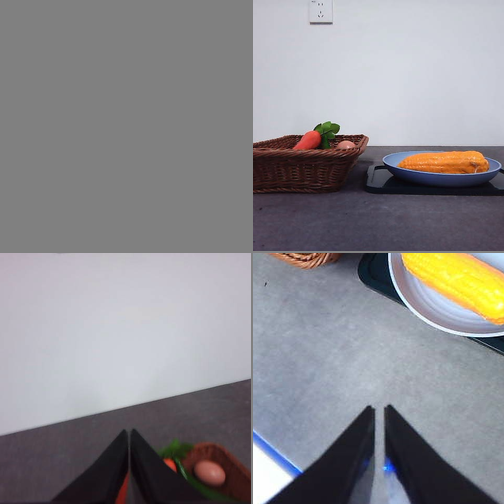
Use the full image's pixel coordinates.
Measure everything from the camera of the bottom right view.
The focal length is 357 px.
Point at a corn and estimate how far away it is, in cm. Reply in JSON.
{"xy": [463, 281], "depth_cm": 32.0}
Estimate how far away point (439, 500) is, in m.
0.068
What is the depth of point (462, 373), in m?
0.345
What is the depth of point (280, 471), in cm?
37.9
